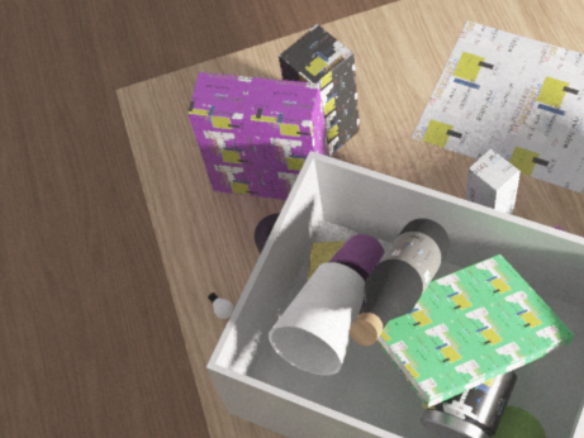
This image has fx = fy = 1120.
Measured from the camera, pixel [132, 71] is 2.73 m away.
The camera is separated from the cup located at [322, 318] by 1.23 m.
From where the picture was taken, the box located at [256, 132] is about 1.38 m away.
